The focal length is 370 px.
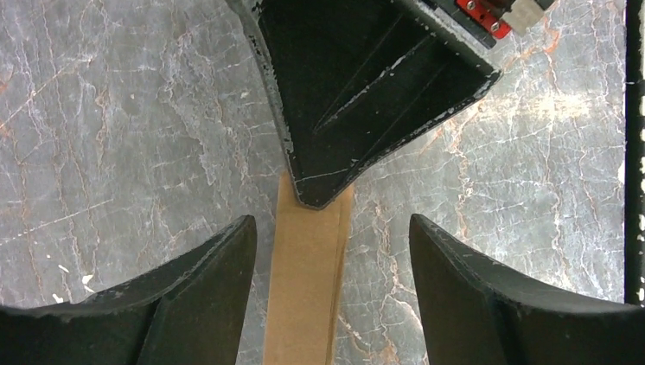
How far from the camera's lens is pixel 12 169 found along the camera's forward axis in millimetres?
253

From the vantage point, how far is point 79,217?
9.75 inches

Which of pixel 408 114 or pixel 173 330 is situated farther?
pixel 408 114

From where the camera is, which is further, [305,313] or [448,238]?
[305,313]

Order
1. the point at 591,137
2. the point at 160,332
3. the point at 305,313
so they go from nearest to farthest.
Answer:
1. the point at 160,332
2. the point at 305,313
3. the point at 591,137

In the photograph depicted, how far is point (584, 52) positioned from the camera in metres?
0.21

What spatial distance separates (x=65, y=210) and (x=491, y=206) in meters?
0.27

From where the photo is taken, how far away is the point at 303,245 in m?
0.15

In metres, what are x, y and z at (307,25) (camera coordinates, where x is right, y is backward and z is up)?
(-0.004, -0.089, 0.038)

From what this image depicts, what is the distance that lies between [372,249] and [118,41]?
20.9cm

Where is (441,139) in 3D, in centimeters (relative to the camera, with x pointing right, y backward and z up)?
(7.1, -21.9, 2.5)

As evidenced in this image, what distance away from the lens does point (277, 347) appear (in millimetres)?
148

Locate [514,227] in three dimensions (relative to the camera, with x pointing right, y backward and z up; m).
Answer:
(0.113, -0.215, -0.026)

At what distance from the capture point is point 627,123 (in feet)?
0.68

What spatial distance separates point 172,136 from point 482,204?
0.20m

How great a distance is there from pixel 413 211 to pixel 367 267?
0.04 metres

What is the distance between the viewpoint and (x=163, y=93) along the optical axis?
240 mm

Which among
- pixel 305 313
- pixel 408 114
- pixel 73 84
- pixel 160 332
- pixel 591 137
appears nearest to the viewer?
pixel 160 332

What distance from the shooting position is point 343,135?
0.12 metres

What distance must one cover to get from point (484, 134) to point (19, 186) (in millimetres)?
300

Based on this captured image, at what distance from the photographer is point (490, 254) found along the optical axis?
217 mm

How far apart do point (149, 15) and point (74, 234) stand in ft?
0.49

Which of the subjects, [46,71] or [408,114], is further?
[46,71]
